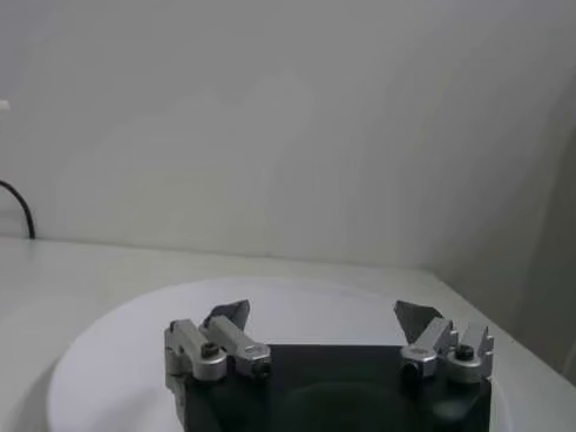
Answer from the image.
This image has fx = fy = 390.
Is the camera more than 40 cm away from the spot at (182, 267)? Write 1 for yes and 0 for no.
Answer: 1
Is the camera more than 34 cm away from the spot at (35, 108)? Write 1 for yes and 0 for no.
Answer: 1
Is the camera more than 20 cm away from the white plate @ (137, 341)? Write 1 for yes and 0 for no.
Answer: 1
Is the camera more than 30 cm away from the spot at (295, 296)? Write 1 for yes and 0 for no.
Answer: 1
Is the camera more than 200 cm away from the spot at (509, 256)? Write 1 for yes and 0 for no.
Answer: 0
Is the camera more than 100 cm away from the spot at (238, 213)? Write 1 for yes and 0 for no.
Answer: 0
